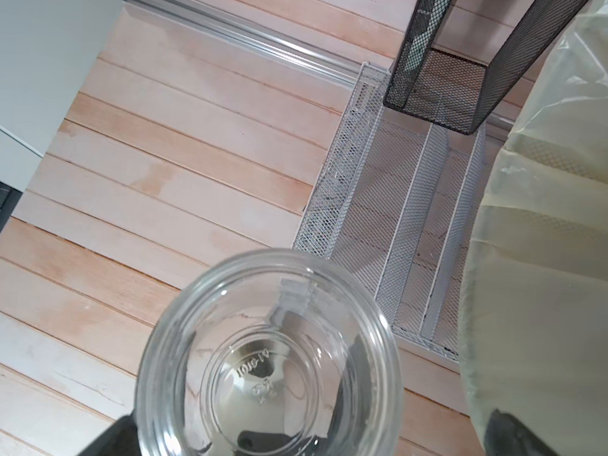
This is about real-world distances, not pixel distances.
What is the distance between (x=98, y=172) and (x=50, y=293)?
0.21 meters

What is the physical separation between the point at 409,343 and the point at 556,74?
434mm

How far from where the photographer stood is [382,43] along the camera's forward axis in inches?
23.97

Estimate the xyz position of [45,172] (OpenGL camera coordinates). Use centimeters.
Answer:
(-46.4, 9.3, -66.7)

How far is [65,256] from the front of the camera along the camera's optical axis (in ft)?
2.06

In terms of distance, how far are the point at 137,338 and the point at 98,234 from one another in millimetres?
184

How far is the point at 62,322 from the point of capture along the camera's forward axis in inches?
23.66

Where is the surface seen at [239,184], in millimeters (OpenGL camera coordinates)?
(-115, 73, -649)

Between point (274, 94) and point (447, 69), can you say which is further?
point (274, 94)

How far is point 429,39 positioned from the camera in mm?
392

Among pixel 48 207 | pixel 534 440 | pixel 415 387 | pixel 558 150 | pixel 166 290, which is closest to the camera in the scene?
pixel 534 440

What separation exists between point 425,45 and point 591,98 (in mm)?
216

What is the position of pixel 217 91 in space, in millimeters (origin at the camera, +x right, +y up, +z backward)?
(-164, 244, -696)

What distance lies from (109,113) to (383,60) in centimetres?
51.5

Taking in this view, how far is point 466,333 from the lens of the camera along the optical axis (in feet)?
0.75

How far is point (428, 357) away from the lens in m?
0.57

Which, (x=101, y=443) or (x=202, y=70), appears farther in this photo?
(x=202, y=70)

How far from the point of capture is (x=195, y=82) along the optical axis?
0.70 meters

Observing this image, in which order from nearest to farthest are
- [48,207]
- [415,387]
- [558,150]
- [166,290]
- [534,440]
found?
[534,440]
[558,150]
[415,387]
[166,290]
[48,207]

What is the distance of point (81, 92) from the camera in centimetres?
70.4

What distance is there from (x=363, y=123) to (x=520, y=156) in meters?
0.32

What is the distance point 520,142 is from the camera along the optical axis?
0.826 feet
